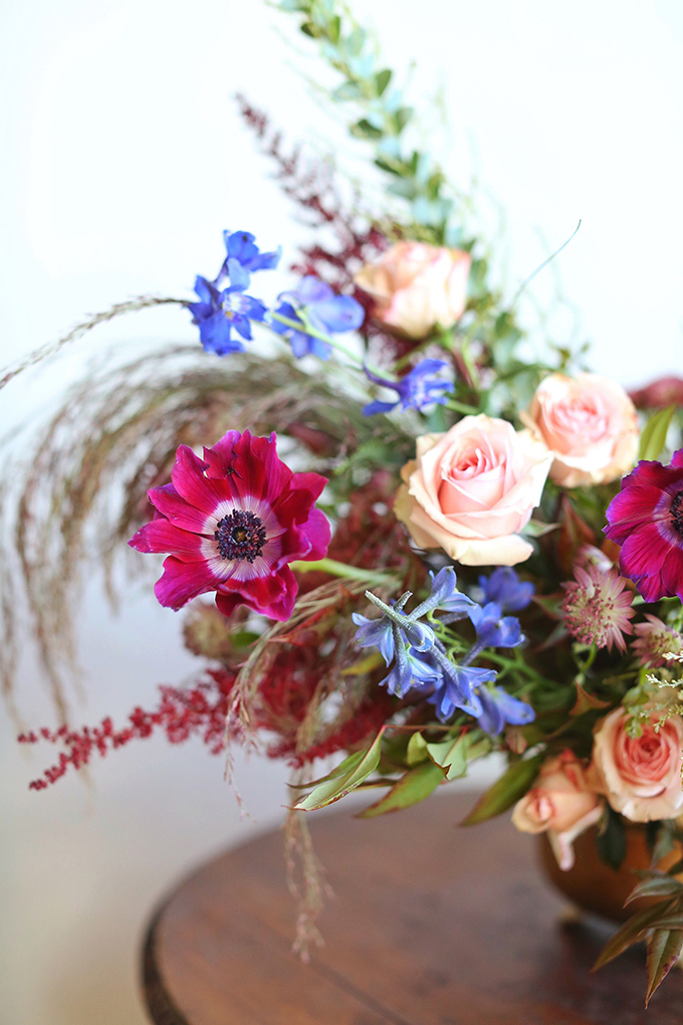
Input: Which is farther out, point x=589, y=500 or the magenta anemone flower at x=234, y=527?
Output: point x=589, y=500
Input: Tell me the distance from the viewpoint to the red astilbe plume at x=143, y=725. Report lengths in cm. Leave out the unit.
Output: 52.7
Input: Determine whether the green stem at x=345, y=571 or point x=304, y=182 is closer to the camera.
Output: green stem at x=345, y=571
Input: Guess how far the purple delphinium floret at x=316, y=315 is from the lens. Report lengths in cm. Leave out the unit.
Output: 53.8
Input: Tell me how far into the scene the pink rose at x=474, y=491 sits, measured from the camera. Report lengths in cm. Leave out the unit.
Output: 47.7
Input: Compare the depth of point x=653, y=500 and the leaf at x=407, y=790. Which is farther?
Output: leaf at x=407, y=790
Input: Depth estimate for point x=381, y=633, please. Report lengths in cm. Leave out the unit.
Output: 43.4
